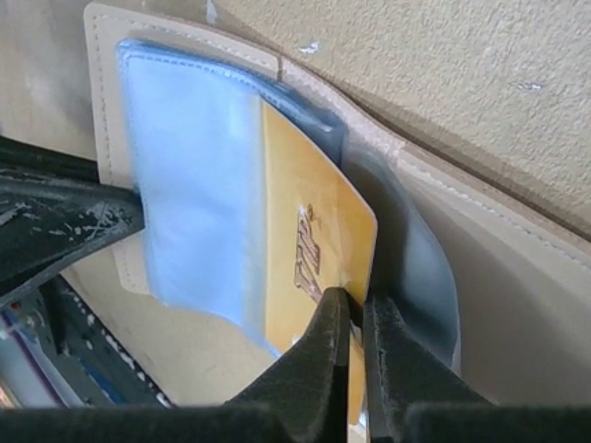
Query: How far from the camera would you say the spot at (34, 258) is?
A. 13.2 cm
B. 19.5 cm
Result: B.
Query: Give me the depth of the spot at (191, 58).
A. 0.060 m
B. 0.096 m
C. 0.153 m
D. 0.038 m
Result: C.
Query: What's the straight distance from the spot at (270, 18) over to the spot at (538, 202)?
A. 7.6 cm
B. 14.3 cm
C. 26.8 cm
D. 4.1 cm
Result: A.
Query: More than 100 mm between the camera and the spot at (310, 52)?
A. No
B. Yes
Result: B.
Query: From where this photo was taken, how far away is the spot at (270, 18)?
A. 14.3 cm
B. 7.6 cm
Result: A.
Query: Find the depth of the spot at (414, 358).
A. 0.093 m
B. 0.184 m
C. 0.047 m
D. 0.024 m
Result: A.
